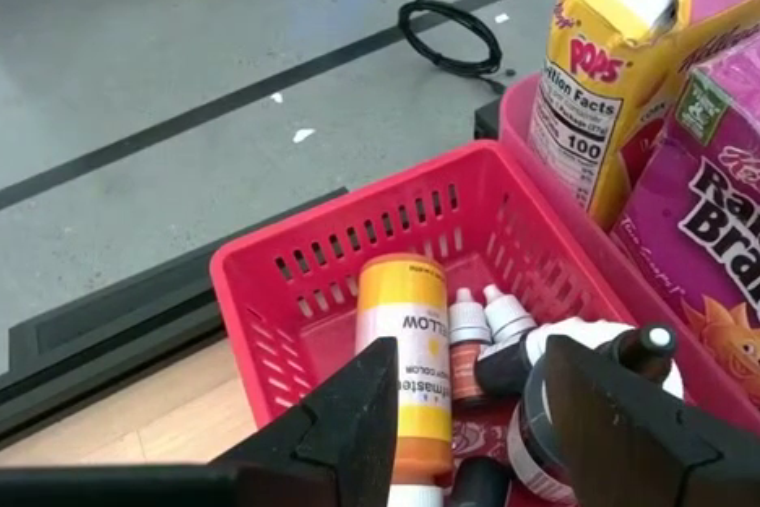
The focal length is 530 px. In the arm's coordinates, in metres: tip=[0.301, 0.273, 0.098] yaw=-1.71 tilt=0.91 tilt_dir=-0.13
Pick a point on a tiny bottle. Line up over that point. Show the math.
Tiny bottle: pixel (478, 499)
Where the gripper would land: (457, 439)
Gap right in the picture ≈ 0.006 m
Gap up in the picture ≈ -0.019 m
Picture right, in the arm's axes = (cos(yaw), sin(yaw)) = (cos(-1.71), sin(-1.71)) = (-0.139, -0.990)
Picture up, in the arm's axes = (-sin(yaw), cos(yaw)) = (0.990, -0.139)
Move = gap right × picture right + gap up × picture up = 0.006 × (-0.139, -0.990) + (-0.019) × (0.990, -0.139) = (-0.020, -0.003) m
Goal = tip + move = (0.301, 0.273) + (-0.020, -0.003) = (0.281, 0.270) m
Length of the move = √((-0.020)² + (-0.003)²) = 0.02022 m
Lined up to begin with (within 0.02 m)? 0.02022 ≥ 0.02, so no
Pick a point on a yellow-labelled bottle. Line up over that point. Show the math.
Yellow-labelled bottle: pixel (403, 294)
Where the gripper would land: (457, 439)
Gap right in the picture ≈ -0.017 m
Gap up in the picture ≈ 0.047 m
Picture right, in the arm's axes = (cos(yaw), sin(yaw)) = (cos(-1.71), sin(-1.71)) = (-0.139, -0.990)
Picture up, in the arm's axes = (-sin(yaw), cos(yaw)) = (0.990, -0.139)
Move = gap right × picture right + gap up × picture up = -0.017 × (-0.139, -0.990) + 0.047 × (0.990, -0.139) = (0.049, 0.010) m
Goal = tip + move = (0.301, 0.273) + (0.049, 0.010) = (0.350, 0.283) m
Length of the move = √(0.049² + 0.010²) = 0.050 m
Lined up to begin with (within 0.02 m)? 0.050 ≥ 0.02, so no
